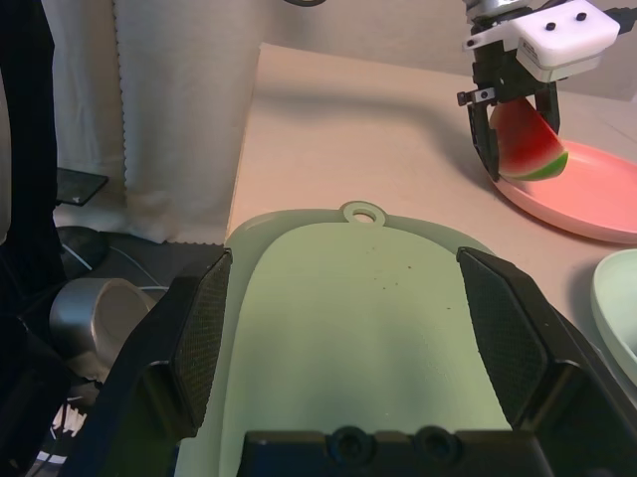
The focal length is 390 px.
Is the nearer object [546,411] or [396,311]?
[546,411]

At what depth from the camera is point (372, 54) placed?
899 mm

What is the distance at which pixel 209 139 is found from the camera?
3.417 feet

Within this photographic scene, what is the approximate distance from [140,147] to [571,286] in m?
1.03

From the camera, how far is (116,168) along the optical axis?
107.6cm

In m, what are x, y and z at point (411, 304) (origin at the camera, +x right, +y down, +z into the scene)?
(0.061, 0.041, 0.244)

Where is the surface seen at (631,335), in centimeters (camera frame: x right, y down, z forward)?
(20.6, 6.3, 25.1)

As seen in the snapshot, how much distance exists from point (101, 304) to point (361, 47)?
773 millimetres

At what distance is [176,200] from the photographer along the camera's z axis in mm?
1160

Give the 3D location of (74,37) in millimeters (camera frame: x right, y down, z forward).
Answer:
(-528, -444, 856)

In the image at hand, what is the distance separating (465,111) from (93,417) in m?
0.57

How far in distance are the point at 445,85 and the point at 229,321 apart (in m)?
0.55

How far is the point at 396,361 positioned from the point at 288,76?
0.44 meters

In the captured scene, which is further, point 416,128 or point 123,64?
point 123,64

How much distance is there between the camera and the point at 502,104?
37.7cm

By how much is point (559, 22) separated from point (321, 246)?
23.8 centimetres

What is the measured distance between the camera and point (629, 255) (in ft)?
0.97

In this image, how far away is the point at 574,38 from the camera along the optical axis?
0.27 m

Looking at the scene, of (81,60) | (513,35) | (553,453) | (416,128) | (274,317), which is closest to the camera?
(553,453)

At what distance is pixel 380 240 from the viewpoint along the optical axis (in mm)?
282

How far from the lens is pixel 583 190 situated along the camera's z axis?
0.40 metres

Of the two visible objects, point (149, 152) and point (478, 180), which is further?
point (149, 152)

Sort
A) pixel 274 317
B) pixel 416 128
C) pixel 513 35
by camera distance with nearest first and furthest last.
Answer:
pixel 274 317
pixel 513 35
pixel 416 128
